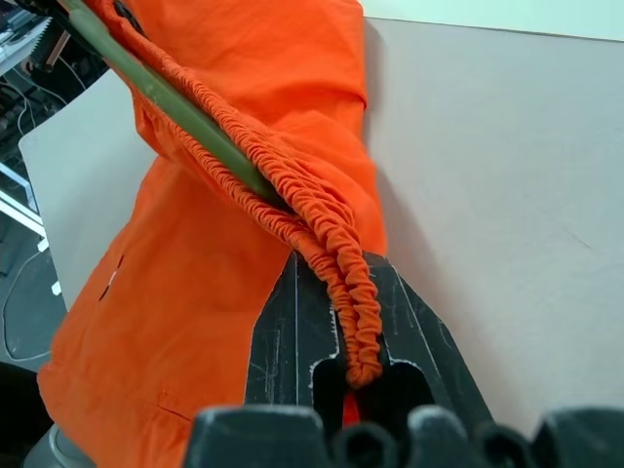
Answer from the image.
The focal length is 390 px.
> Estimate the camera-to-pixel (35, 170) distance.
526 mm
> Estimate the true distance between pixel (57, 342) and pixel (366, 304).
255 mm
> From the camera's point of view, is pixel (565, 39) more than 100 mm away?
yes
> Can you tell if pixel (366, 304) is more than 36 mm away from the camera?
yes
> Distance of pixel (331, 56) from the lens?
281 mm
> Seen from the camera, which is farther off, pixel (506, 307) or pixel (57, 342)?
pixel (57, 342)
